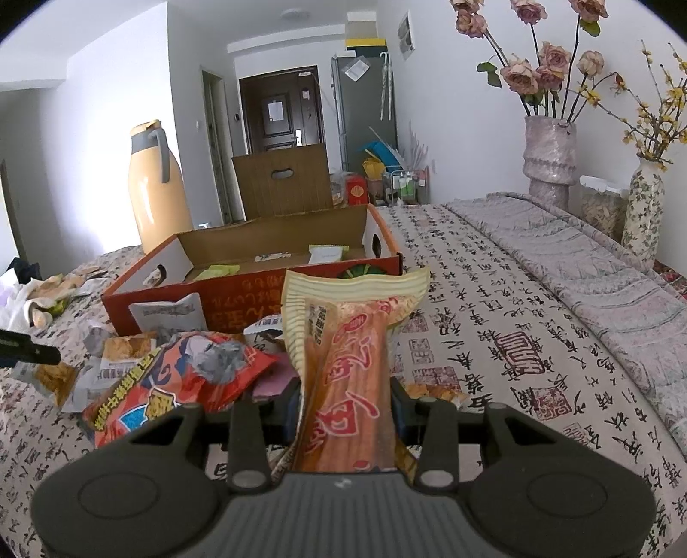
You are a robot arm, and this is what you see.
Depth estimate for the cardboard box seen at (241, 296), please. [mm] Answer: 288
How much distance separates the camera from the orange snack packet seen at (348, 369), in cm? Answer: 12.4
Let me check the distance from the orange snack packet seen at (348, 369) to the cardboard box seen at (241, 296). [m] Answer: 0.195
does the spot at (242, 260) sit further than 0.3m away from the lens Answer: Yes
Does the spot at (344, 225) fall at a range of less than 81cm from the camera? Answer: Yes
